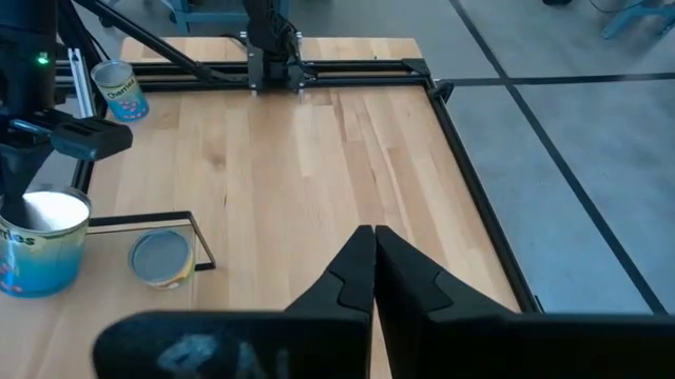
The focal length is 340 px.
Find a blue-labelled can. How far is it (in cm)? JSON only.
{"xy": [43, 219], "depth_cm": 31.7}
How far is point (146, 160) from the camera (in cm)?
64.4
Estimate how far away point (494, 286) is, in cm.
60.0
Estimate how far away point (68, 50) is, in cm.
62.5
